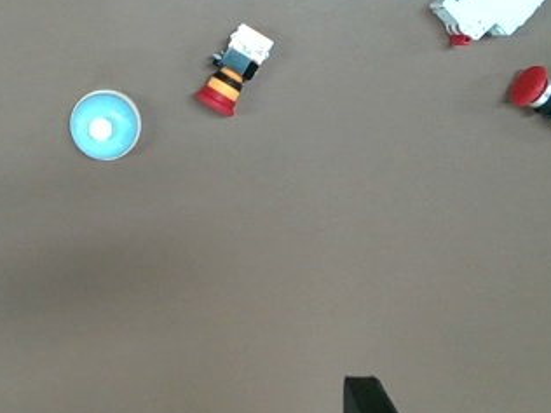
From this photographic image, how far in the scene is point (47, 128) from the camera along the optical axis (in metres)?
0.600

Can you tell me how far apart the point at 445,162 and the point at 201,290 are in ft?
0.844

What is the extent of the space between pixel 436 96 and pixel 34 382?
473 mm

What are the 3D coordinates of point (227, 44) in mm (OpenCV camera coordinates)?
(-44, -147, 600)

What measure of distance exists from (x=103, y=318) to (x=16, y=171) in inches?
6.47

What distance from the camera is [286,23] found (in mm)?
601

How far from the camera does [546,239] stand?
0.674m

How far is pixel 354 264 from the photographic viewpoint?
2.170 ft

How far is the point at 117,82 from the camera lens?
597 mm

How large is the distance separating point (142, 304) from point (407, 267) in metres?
0.255

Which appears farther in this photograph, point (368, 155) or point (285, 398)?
point (285, 398)

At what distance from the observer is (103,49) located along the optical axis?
0.589 m

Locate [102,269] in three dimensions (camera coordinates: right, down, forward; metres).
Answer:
(-0.166, 0.060, 0.638)

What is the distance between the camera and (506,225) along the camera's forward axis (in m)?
0.667

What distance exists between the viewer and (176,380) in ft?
2.205

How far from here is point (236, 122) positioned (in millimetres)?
617

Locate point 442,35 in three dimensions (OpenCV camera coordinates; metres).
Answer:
(0.148, -0.155, 0.618)

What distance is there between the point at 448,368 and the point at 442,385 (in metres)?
0.019

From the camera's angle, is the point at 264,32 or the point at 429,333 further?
the point at 429,333

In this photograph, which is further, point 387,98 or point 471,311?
point 471,311

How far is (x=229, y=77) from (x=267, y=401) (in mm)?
322
